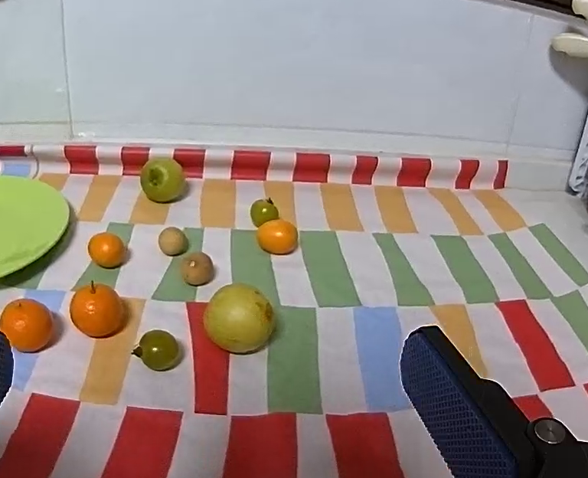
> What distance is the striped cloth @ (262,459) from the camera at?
Around 264 millimetres
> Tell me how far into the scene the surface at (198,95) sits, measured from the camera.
Around 528 millimetres
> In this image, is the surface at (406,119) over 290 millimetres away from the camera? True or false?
True
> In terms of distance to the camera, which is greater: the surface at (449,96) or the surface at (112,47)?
The surface at (449,96)
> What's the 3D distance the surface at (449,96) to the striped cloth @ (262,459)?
Around 480 millimetres
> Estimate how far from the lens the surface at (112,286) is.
Around 378 millimetres
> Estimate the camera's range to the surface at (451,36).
Around 518 millimetres
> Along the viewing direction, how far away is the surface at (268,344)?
Around 348 millimetres
